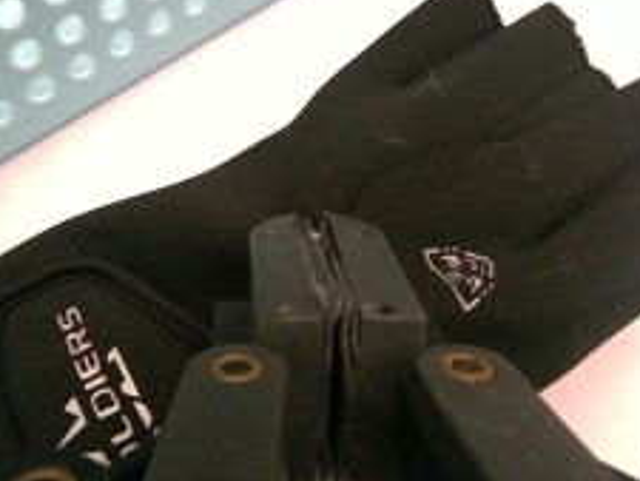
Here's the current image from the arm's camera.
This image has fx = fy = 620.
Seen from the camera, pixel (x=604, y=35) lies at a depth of 24.2 cm.
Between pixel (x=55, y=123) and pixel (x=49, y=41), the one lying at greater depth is pixel (x=55, y=123).
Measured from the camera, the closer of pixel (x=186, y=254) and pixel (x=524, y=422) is pixel (x=524, y=422).
